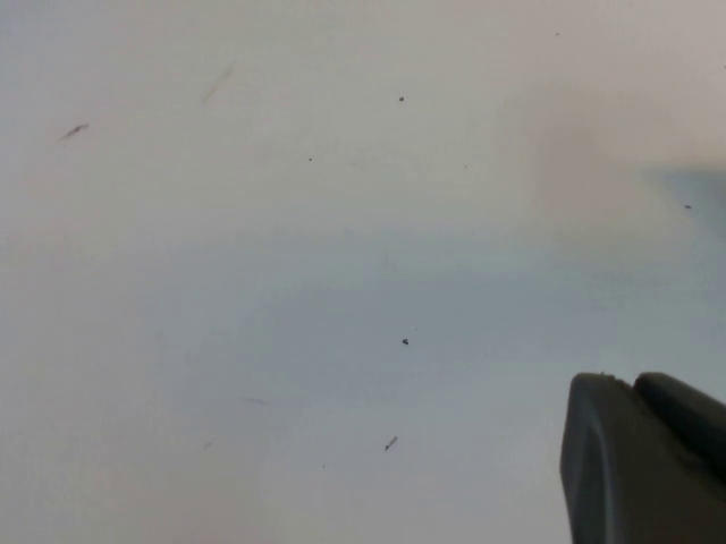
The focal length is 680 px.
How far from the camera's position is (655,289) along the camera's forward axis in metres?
0.32

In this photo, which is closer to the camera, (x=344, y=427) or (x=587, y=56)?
(x=344, y=427)

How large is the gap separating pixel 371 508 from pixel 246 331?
11.5 cm

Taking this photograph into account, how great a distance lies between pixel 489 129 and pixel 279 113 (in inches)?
5.59

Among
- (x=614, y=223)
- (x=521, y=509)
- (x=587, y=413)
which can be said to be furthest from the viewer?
(x=614, y=223)

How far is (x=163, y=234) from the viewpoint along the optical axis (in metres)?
0.40

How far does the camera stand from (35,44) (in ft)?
1.87

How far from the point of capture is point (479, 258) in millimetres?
353

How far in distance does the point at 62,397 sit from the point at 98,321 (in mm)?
47

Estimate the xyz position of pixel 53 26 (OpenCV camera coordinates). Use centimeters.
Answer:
(-26.0, -21.7, 58.8)

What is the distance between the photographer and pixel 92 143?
46.3cm

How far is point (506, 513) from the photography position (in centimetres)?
25.3

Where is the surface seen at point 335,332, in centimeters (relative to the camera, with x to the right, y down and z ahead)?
(-1.1, 2.5, 33.0)

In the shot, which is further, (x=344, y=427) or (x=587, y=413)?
(x=344, y=427)

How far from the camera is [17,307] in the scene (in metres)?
0.37

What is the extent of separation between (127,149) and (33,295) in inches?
5.07

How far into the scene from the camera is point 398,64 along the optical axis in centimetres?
49.3

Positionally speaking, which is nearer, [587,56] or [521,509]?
[521,509]

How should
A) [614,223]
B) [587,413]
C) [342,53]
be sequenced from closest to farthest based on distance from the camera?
[587,413]
[614,223]
[342,53]

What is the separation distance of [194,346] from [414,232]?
0.13 meters

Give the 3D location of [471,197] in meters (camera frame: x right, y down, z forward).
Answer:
(0.064, -0.047, 0.388)

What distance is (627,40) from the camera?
18.68 inches

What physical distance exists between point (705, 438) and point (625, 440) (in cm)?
1.0
